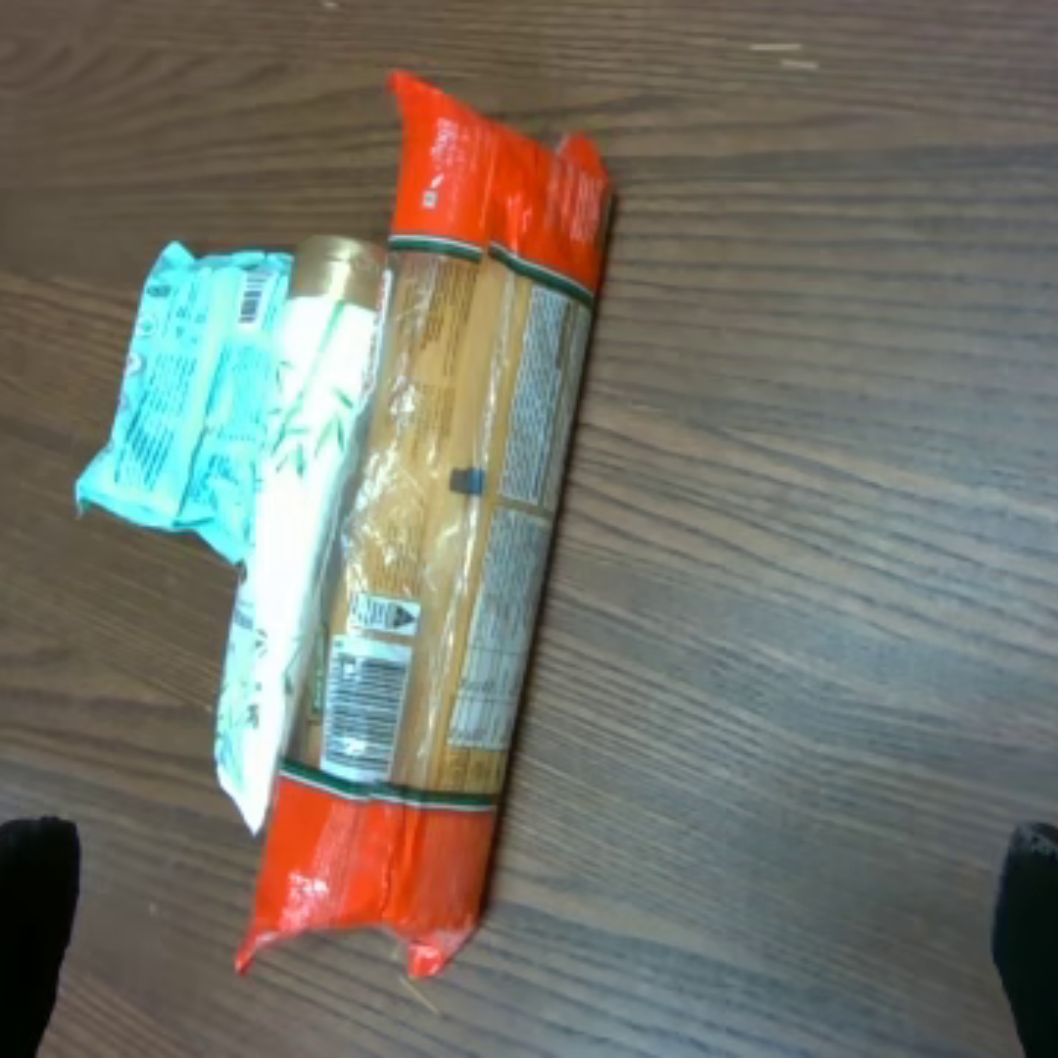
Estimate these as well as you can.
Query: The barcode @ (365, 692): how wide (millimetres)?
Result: about 24mm
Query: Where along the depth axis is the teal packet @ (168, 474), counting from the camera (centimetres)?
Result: about 38.1cm
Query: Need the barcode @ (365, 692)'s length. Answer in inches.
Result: about 1.7in
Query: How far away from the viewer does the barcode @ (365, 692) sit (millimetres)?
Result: about 306mm
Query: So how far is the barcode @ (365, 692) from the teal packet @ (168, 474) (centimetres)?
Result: about 13.9cm
